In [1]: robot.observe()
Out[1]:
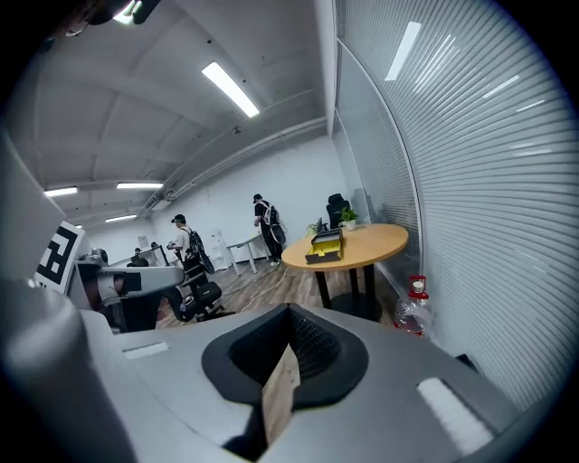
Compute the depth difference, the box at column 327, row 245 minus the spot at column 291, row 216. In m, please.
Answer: Just about -2.42 m.
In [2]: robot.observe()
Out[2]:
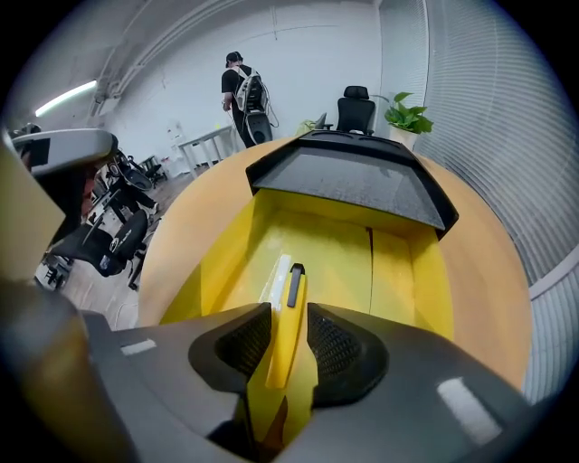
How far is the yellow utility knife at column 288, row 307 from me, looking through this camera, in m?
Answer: That's 0.12 m.
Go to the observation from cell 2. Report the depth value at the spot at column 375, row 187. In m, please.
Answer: 0.13 m, roughly.
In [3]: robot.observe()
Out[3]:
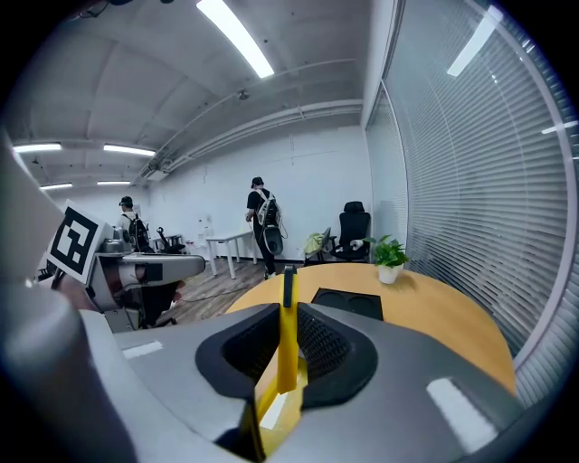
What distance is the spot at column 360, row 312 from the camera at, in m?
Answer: Roughly 0.31 m from the viewpoint.
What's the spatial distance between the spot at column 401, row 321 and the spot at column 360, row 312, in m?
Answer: Estimated: 0.18 m.
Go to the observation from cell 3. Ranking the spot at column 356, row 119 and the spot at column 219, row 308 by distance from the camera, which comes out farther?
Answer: I'd go with the spot at column 356, row 119.
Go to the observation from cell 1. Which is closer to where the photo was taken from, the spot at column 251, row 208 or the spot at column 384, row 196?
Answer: Going with the spot at column 384, row 196.
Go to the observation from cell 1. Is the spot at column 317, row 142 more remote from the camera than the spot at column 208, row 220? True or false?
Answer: False
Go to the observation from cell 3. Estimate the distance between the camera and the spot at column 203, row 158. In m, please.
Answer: Depth: 3.08 m.
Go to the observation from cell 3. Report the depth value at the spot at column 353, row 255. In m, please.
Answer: 1.77 m, roughly.
